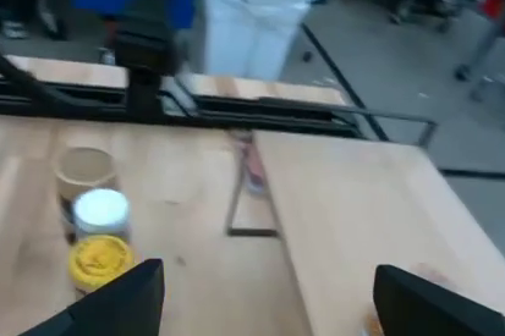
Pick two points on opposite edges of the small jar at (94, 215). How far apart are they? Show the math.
Real size: about 4.5 cm
Endpoints: (73, 215), (129, 215)
Apparent size = 129 - 73 = 56 px
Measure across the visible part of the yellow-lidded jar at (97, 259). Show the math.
Real size: about 4.7 cm
Endpoints: (69, 274), (126, 245)
Apparent size = sqrt((126 - 69)^2 + (274 - 245)^2) = 64 px
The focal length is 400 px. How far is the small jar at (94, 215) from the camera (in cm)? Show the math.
Depth = focal length * real size / apparent size = 400 * 4.5 / 56 = 32.1 cm
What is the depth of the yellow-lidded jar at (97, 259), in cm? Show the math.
Depth = focal length * real size / apparent size = 400 * 4.7 / 64 = 29.4 cm
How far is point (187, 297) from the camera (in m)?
0.42
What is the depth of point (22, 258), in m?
0.42
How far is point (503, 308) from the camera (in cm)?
29.6
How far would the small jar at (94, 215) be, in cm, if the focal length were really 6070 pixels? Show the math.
Depth = focal length * real size / apparent size = 6070 * 4.5 / 56 = 487.8 cm
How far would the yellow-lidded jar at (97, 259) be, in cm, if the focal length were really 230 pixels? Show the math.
Depth = focal length * real size / apparent size = 230 * 4.7 / 64 = 16.9 cm
